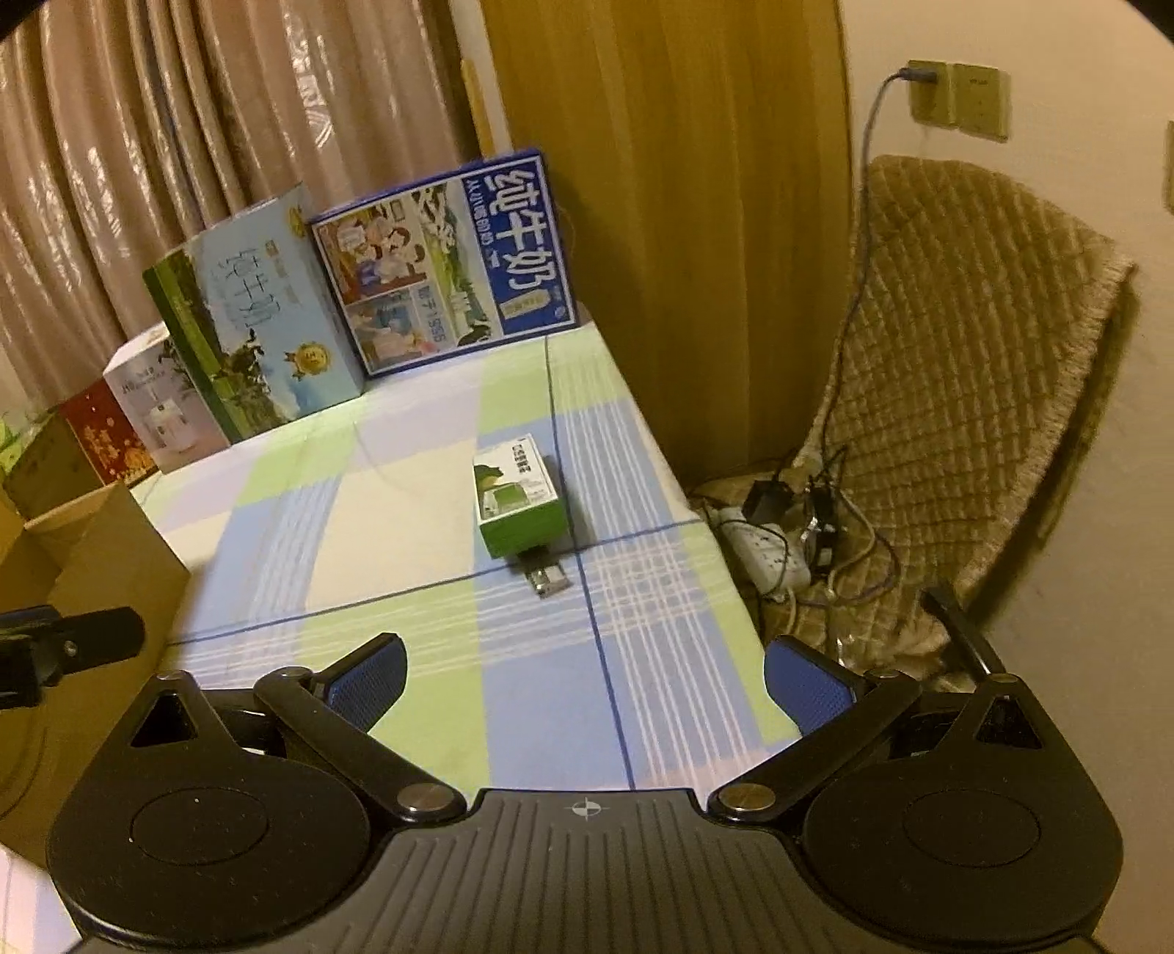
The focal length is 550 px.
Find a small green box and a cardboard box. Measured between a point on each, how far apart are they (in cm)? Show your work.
Small green box: at (519, 508), depth ≈ 36.0 cm
Cardboard box: at (132, 564), depth ≈ 36.2 cm
Gap in the image plane ≈ 36.5 cm
Depth gap = 36.2 - 36.0 = 0.2 cm
Distance = sqrt(gap in the image plane^2 + depth gap^2) = sqrt(36.5^2 + 0.2^2) = 36.5 cm
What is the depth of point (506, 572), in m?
0.390
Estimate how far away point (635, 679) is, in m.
0.310
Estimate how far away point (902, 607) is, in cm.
65.7
